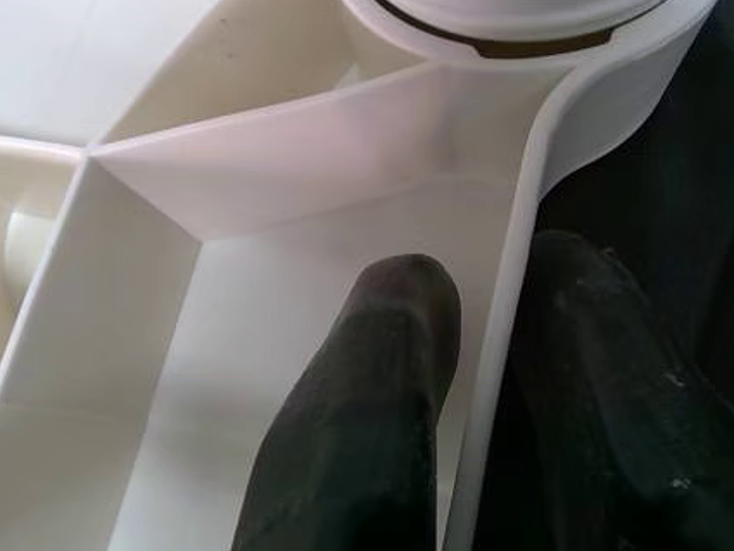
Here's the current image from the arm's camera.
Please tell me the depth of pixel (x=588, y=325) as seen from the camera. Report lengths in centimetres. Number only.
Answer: 7.3
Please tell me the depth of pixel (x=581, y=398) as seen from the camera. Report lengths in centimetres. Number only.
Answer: 6.7
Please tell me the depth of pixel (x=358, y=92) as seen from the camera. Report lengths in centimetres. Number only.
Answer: 8.7
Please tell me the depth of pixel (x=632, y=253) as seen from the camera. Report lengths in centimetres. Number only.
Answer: 9.7
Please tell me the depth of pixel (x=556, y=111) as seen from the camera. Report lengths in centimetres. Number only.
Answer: 8.0
